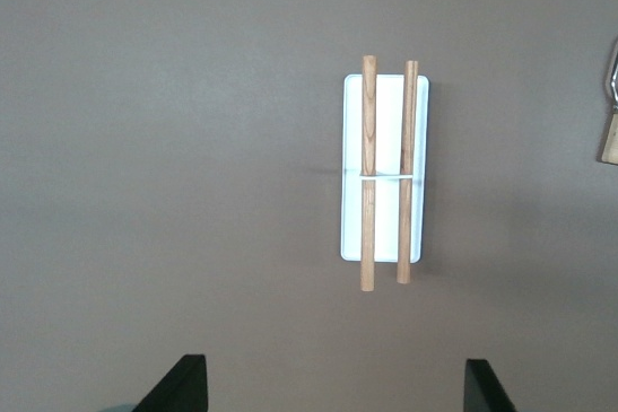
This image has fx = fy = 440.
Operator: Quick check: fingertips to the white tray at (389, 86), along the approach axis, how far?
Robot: 39.9 cm more.
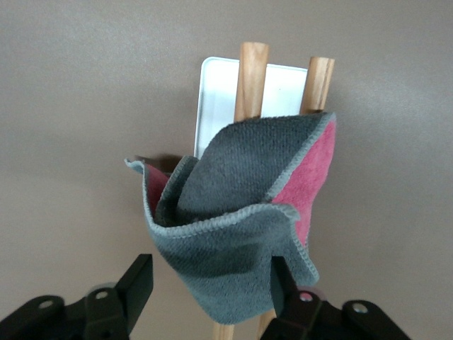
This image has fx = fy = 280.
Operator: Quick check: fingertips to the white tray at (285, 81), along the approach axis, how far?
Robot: 10.9 cm more.
